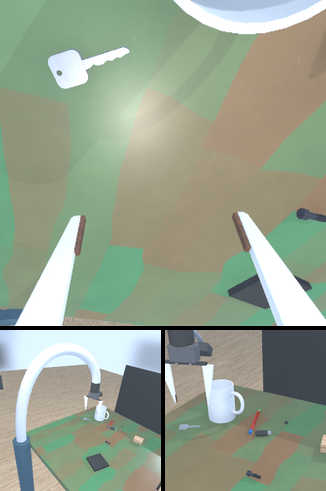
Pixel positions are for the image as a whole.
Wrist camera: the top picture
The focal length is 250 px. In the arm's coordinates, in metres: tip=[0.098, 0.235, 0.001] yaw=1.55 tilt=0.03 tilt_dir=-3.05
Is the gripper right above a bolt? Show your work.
Bolt: pixel (309, 215)
Going straight down, the gripper lands at: (150, 122)
Error right in the picture ≈ 0.169 m
Error up in the picture ≈ -0.109 m
Picture right, in the arm's axes = (cos(yaw), sin(yaw)) = (cos(1.55), sin(1.55)) = (0.021, 1.000)
Picture up, in the arm's axes = (-sin(yaw), cos(yaw)) = (-1.000, 0.021)
Move = error right × picture right + error up × picture up = 0.169 × (0.021, 1.000) + (-0.109) × (-1.000, 0.021) = (0.113, 0.167) m
Target = tip + move = (0.098, 0.235) + (0.113, 0.167) = (0.211, 0.402) m
Length of the move = √(0.113² + 0.167²) = 0.202 m
Lined up (within 0.02 m)? 0.202 ≥ 0.02, so no
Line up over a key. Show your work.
Key: pixel (78, 65)
Going straight down, the gripper lands at: (150, 122)
Error right in the picture ≈ -0.050 m
Error up in the picture ≈ 0.049 m
Picture right, in the arm's axes = (cos(yaw), sin(yaw)) = (cos(1.55), sin(1.55)) = (0.021, 1.000)
Picture up, in the arm's axes = (-sin(yaw), cos(yaw)) = (-1.000, 0.021)
Move = error right × picture right + error up × picture up = -0.050 × (0.021, 1.000) + 0.049 × (-1.000, 0.021) = (-0.050, -0.049) m
Target = tip + move = (0.098, 0.235) + (-0.050, -0.049) = (0.048, 0.186) m
Length of the move = √((-0.050)² + (-0.049)²) = 0.070 m
Lined up to begin with (within 0.02 m)? 0.070 ≥ 0.02, so no
